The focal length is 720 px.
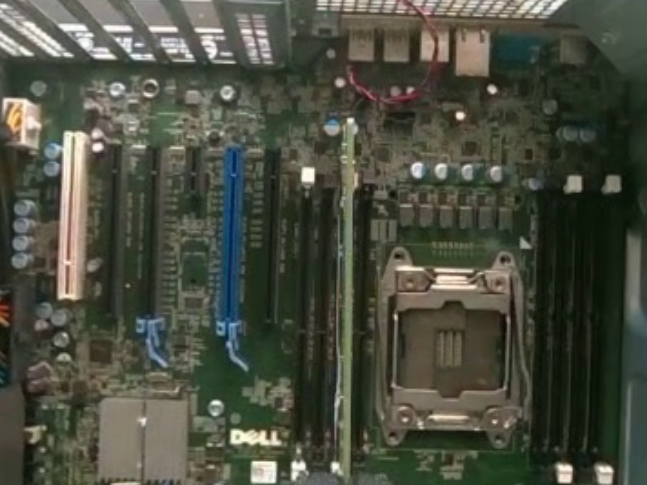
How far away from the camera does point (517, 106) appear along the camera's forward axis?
1.244 ft

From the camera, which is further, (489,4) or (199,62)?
(199,62)

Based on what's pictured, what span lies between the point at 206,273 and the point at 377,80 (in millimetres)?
135

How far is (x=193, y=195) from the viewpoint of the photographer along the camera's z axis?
14.67 inches

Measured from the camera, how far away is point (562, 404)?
0.38 m

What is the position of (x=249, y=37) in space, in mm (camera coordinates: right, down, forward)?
(-33, -91, 316)

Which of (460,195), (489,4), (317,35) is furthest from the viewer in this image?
(460,195)

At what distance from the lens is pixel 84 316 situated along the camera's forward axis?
0.37m

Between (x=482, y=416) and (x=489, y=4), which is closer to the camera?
(x=489, y=4)

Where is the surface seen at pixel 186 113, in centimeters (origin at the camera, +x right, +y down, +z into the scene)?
(-7.2, -6.8, 37.6)

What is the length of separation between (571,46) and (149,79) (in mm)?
217

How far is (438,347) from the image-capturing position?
37.5 cm

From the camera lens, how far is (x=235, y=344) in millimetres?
362

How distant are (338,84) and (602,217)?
0.15 m

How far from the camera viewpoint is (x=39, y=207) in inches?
14.64

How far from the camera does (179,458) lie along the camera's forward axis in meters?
0.37

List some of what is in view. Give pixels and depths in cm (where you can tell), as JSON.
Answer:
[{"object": "ram", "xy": [351, 296]}, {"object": "empty processor socket", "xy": [451, 347], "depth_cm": 37.5}]

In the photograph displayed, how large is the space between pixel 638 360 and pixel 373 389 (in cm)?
13.5
